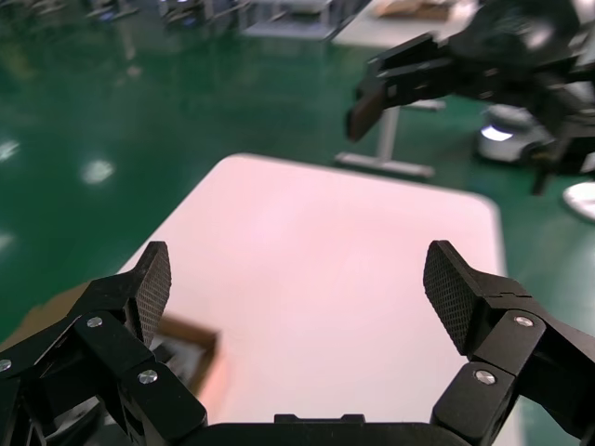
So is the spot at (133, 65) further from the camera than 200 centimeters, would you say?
Yep

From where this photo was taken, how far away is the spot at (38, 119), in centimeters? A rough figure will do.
The depth is 262 centimeters.

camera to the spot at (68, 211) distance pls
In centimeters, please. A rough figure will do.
Its depth is about 190 centimeters.

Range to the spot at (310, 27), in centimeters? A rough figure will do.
Maybe 423 centimeters.

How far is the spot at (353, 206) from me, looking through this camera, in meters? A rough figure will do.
Estimated at 0.75 meters.

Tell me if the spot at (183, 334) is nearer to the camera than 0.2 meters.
Nope

